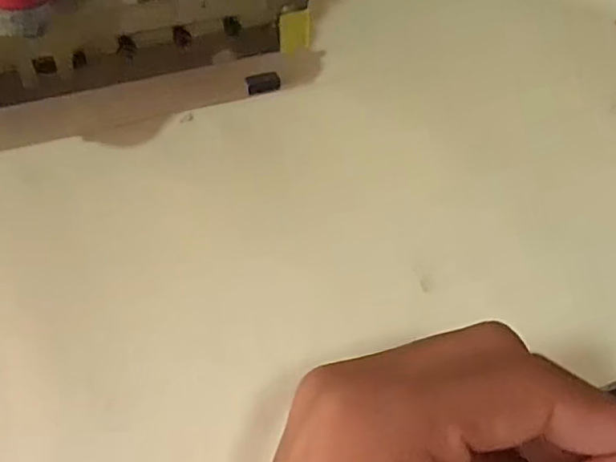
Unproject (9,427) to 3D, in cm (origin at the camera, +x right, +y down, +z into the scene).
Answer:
(-12.7, 8.4, 25.6)

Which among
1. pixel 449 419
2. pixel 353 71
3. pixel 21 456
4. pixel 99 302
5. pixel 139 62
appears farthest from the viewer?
pixel 353 71

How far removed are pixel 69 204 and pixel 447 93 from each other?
263mm

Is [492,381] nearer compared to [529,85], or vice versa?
[492,381]

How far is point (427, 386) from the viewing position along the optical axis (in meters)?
0.122

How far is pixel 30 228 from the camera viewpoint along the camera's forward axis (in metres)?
0.334

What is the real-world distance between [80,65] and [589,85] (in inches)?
13.57

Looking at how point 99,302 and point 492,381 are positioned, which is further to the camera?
point 99,302

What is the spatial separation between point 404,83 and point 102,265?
0.788ft

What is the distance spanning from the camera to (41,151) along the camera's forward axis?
36.5 centimetres

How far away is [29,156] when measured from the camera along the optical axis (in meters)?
0.362

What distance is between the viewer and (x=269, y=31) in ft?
1.228

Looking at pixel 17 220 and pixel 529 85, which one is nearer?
pixel 17 220

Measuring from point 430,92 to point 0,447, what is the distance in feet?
1.095

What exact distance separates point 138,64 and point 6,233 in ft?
0.390

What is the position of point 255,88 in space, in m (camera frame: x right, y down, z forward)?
(-0.036, -0.097, 0.408)

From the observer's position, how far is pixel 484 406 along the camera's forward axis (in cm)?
12.2

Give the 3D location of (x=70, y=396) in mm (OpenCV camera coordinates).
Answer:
(-105, 73, 265)

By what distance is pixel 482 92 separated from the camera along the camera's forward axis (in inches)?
16.81

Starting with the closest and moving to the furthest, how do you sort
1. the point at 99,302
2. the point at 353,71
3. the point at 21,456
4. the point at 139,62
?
the point at 21,456 < the point at 99,302 < the point at 139,62 < the point at 353,71

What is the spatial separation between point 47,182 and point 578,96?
36.0 centimetres

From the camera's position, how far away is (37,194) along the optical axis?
348 mm

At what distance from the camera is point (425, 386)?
0.122 meters
